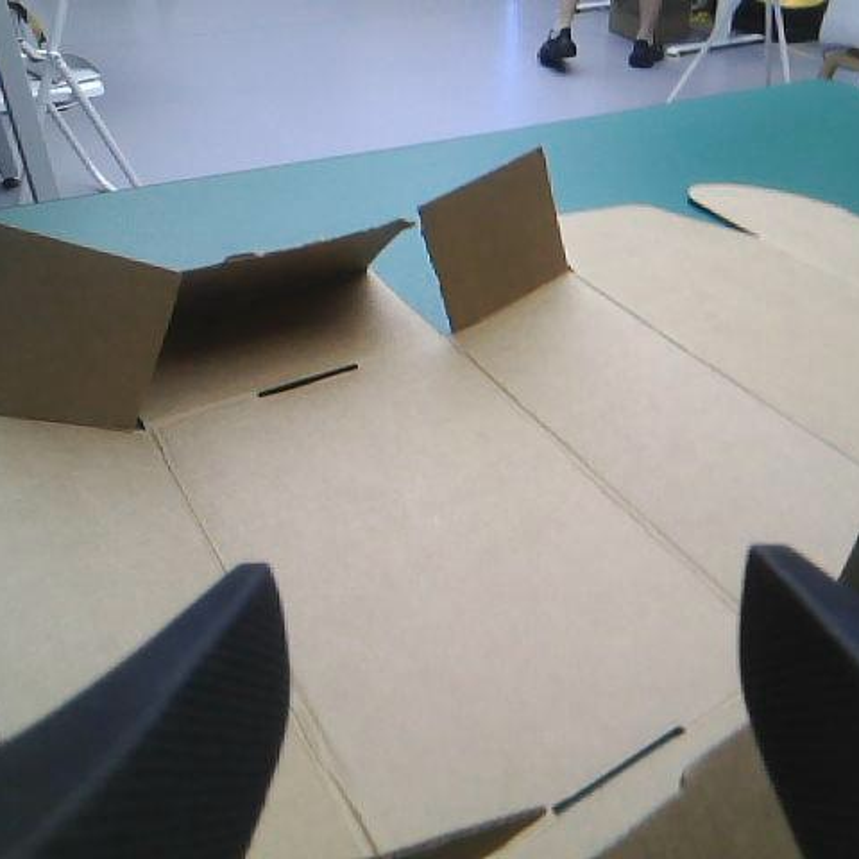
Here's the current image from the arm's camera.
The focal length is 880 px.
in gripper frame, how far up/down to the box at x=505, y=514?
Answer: 13.6 centimetres down
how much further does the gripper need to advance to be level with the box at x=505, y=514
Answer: roughly 27.2 centimetres
